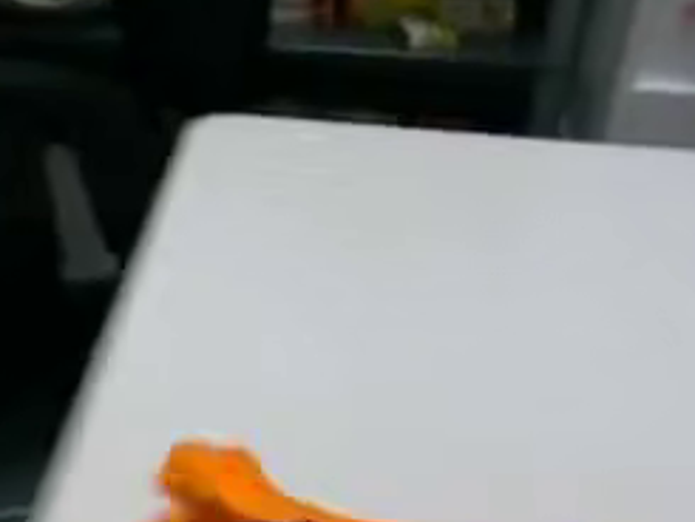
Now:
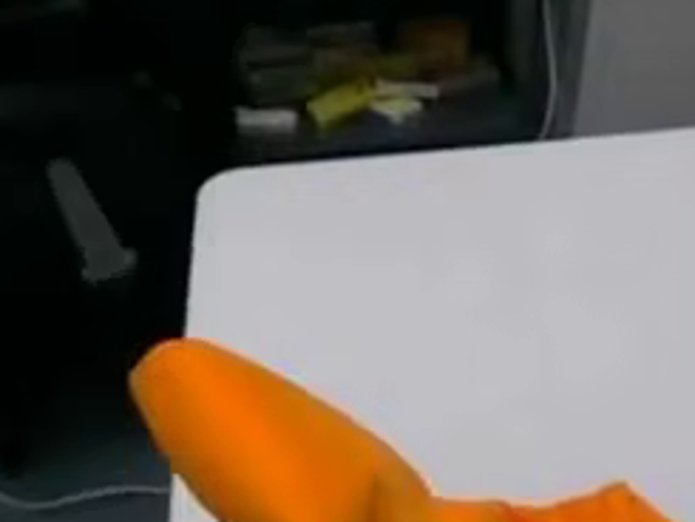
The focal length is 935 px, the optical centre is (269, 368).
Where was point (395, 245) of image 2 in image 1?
[383, 201]
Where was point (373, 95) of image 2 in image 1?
hidden
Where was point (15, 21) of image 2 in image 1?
[46, 41]
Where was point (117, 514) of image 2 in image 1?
out of view
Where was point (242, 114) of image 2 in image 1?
hidden
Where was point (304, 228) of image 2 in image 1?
[292, 174]
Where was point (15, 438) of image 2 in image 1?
out of view
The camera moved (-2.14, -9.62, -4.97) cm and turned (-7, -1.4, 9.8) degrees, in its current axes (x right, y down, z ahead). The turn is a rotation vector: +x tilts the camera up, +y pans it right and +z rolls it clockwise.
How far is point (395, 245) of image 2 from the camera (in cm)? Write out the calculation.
Match in image 1: (383, 201)
Lens distortion: small
Corrected for the turn = (383, 201) rotated by (7, 1.4, -9.8) degrees = (369, 60)
Parallax in y = 60 − 245 = -185 px
Pixels from centre = 60 − 368 = -308 px
Depth = (focal length × move down − pixels from centre × move ahead) ÷ parallax = (935 × (-9.62) − (-308) × (-4.97)) ÷ (-185) = (-8994.7 − 1530.76) ÷ (-185) = -10525.46 ÷ (-185) = 56.9 cm
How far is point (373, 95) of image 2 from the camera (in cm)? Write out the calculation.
Match in image 1: hidden, so can't triangulate
Depth by eye ≈ 187.3 cm
